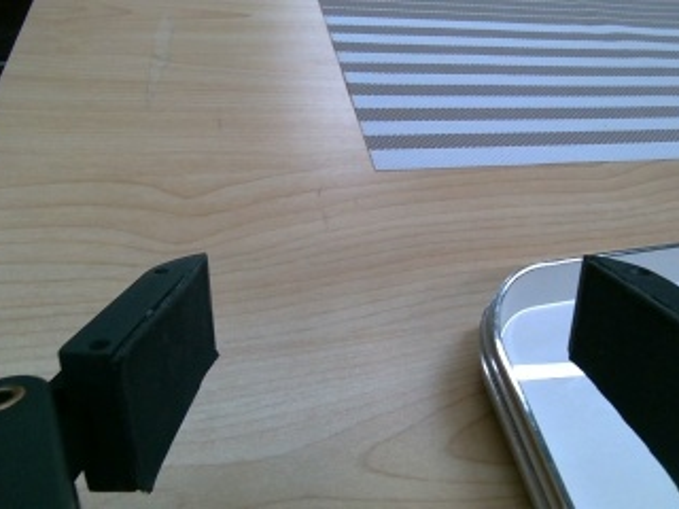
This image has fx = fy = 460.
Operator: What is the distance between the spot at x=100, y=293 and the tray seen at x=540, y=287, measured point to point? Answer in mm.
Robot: Somewhere around 159 mm.
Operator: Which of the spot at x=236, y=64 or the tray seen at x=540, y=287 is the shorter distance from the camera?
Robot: The tray seen at x=540, y=287, it seems.
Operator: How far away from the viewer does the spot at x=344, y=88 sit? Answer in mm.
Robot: It's 261 mm away.
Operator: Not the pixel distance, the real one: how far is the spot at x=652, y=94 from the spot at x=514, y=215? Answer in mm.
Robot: 174 mm or so.
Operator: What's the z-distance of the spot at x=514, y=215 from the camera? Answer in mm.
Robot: Maybe 215 mm.
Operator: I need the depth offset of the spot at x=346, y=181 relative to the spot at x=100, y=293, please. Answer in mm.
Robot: Estimated 48 mm.
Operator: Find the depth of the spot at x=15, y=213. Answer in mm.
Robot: I'd say 184 mm.
